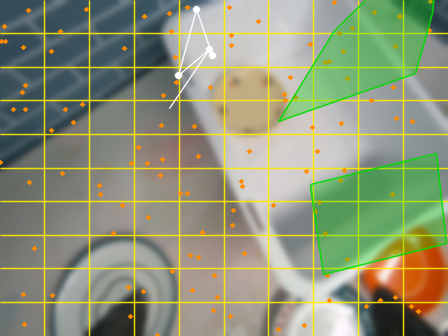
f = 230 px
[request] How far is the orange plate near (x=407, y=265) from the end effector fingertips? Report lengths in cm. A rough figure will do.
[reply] About 43 cm
